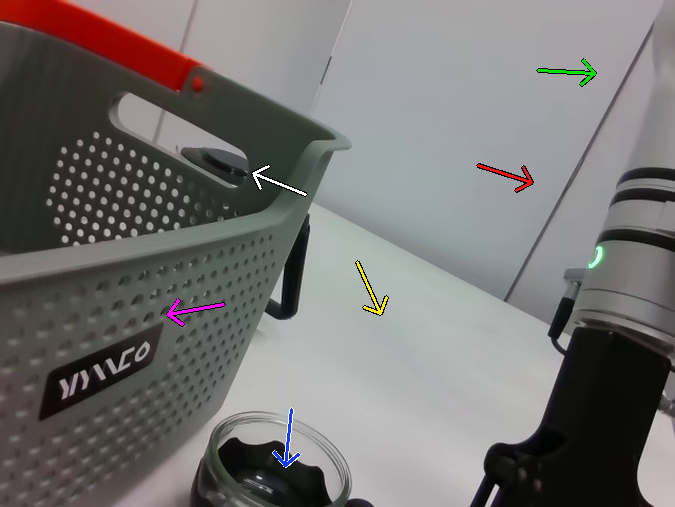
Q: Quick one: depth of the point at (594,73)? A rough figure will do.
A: approximately 867 millimetres
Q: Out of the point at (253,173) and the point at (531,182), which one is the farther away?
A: the point at (531,182)
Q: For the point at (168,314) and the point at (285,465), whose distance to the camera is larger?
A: the point at (285,465)
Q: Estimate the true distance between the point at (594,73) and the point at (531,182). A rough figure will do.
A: approximately 163 millimetres
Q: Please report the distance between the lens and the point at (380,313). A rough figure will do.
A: approximately 691 millimetres
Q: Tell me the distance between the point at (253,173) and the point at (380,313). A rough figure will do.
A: approximately 321 millimetres
